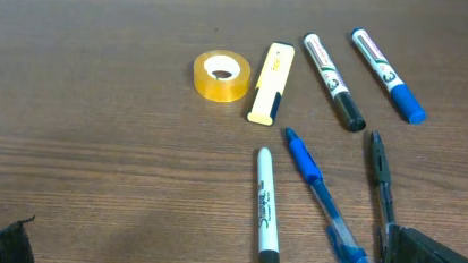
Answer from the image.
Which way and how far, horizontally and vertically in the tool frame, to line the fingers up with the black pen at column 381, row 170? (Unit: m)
0.125 m to the right; 0.084 m down
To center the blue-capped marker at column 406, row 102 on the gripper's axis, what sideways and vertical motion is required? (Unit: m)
0.171 m to the right; 0.058 m down
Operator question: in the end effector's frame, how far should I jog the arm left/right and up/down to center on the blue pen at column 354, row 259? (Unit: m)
0.087 m to the right; 0.106 m down
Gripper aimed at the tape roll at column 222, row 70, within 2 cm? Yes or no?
No
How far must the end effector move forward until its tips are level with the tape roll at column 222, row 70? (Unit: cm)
27.2 cm
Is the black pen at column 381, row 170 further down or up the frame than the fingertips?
Up
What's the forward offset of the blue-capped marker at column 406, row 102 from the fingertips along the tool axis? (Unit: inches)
9.1 in
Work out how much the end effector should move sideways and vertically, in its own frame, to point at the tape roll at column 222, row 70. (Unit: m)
0.007 m to the right; 0.042 m down
